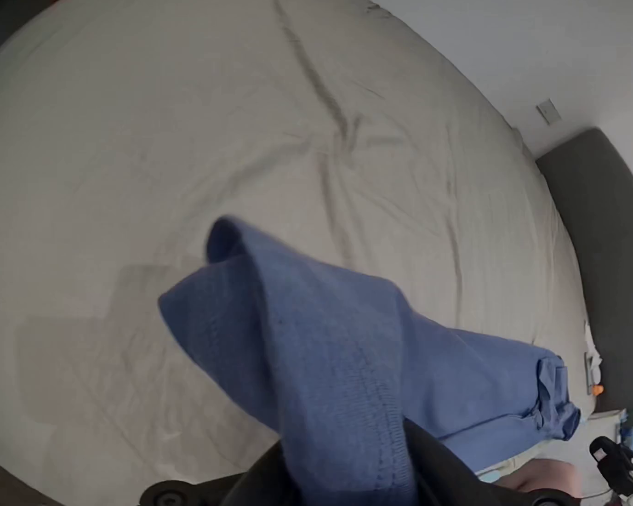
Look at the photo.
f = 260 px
Pixel (459, 292) — depth?
27.2 cm
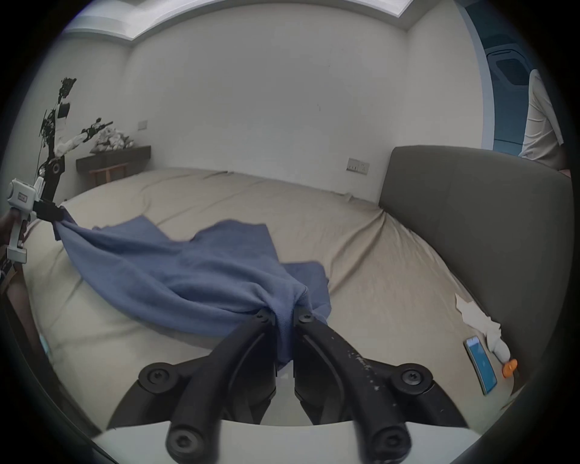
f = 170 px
Pixel (429, 162) — depth?
65.1 cm
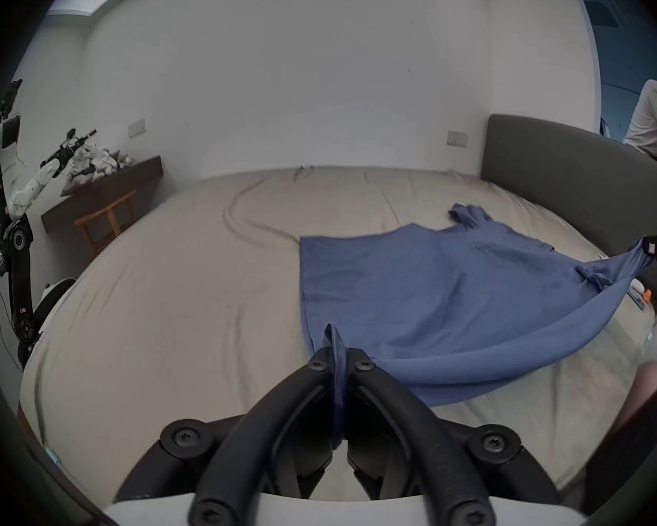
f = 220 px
Pixel (496, 302) — depth?
28.9 cm
